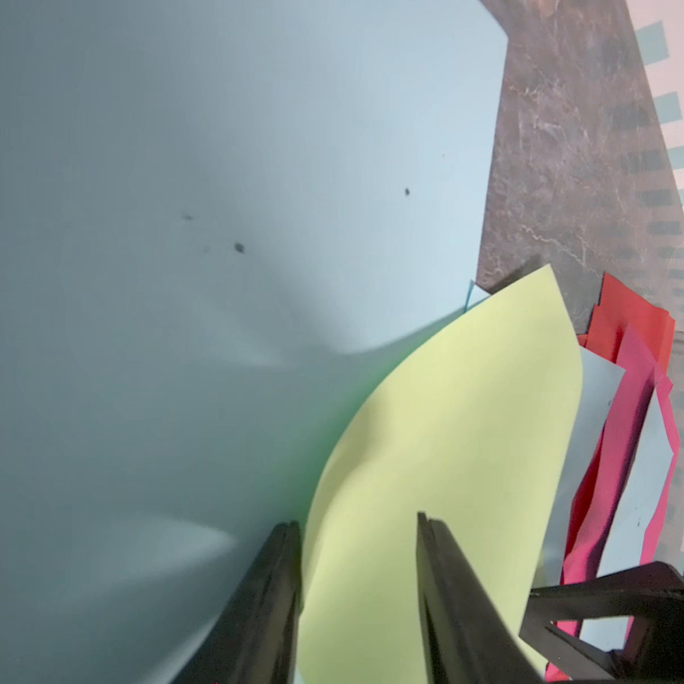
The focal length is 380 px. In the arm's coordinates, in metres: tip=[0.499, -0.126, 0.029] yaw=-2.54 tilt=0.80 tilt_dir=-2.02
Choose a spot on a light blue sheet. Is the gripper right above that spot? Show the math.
Light blue sheet: at (602, 374)
Where the gripper would land: (329, 532)
Gap right in the image ~ 0.200 m
Gap up in the image ~ 0.013 m
Image right, in the arm's axes = (cos(yaw), sin(yaw)) = (cos(-2.54), sin(-2.54)) = (-0.824, -0.566)
Image up, in the arm's axes = (-sin(yaw), cos(yaw)) = (0.566, -0.824)
Move = gap right * image right + gap up * image up = 0.200 * (-0.824, -0.566) + 0.013 * (0.566, -0.824) = (-0.157, -0.124) m
Goal = tip + move = (0.499, -0.126) + (-0.157, -0.124) = (0.342, -0.250) m
Distance to move = sqrt((-0.157)**2 + (-0.124)**2) = 0.200 m
Lined up (within 0.02 m)? 0.200 >= 0.02, so no
